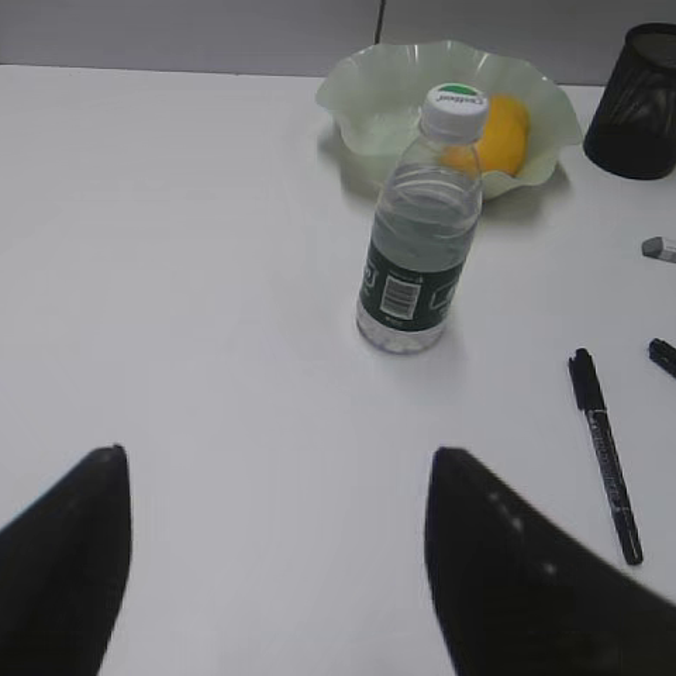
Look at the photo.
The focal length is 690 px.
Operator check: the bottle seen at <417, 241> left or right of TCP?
Right.
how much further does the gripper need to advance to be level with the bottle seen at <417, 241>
0.277 meters.
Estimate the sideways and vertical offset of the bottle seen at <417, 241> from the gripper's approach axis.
0.084 meters right, 0.029 meters down.
